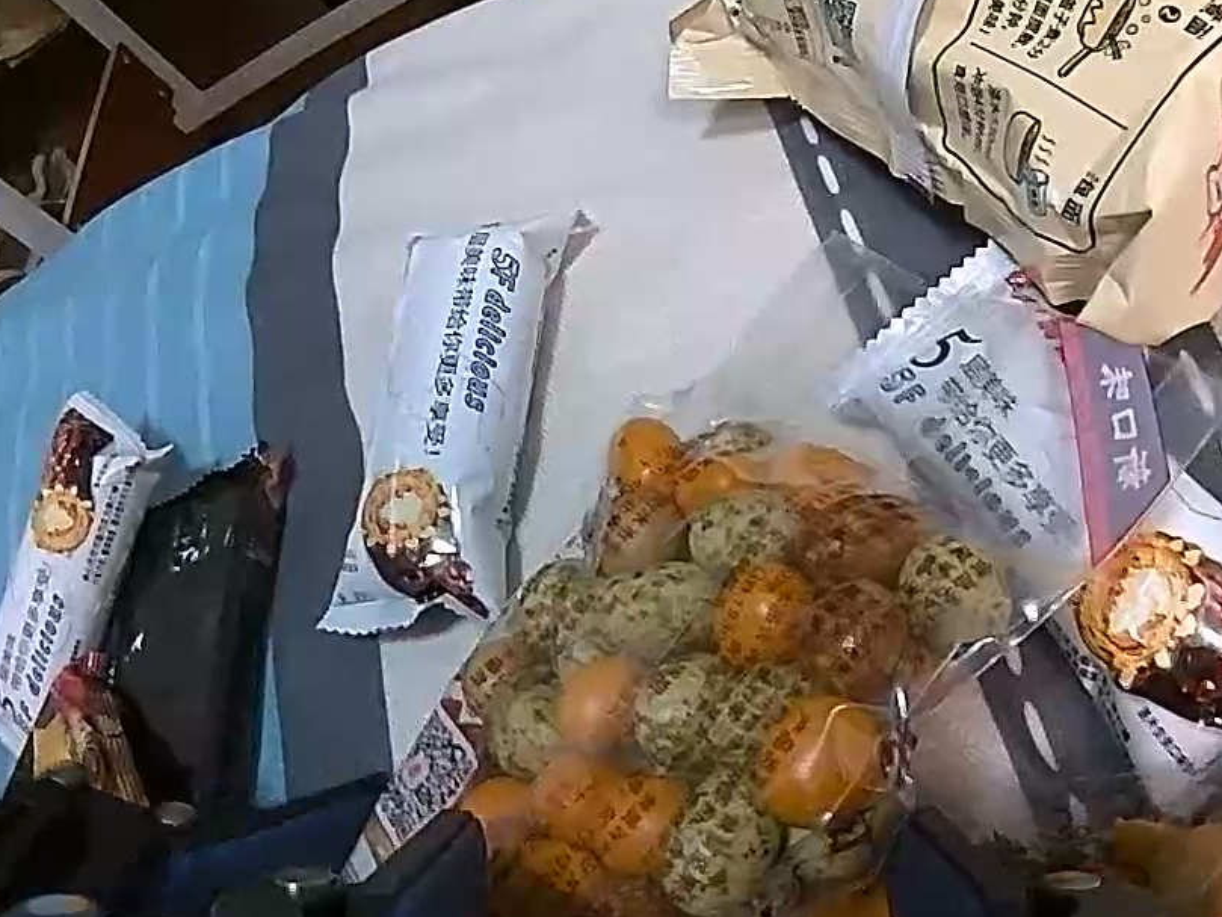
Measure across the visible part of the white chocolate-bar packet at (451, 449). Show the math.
Physical size ≈ 9.1 cm
Edges: (410, 622), (507, 222)
Size in pixels = sqrt((507 - 410)^2 + (622 - 222)^2) = 412 px
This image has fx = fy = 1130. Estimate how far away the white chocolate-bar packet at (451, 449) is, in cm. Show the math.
Depth = focal length * physical size / size in pixels = 1130 * 9.1 / 412 = 25.0 cm
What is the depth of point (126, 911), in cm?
17.1
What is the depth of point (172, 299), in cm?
32.9
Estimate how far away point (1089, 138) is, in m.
0.153
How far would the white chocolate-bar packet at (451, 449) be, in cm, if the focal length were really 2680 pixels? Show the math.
Depth = focal length * physical size / size in pixels = 2680 * 9.1 / 412 = 59.2 cm
